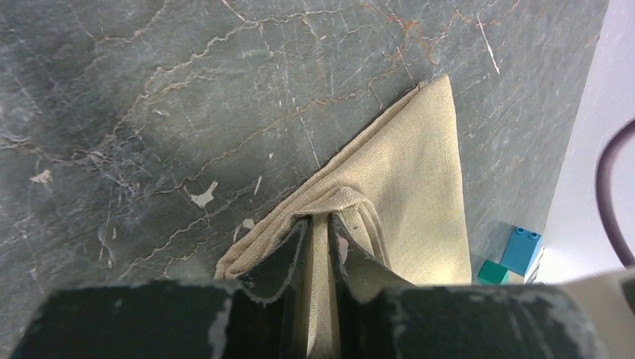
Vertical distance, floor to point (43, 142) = 0.0 cm
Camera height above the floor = 10.9 cm
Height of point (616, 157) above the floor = 6.0 cm
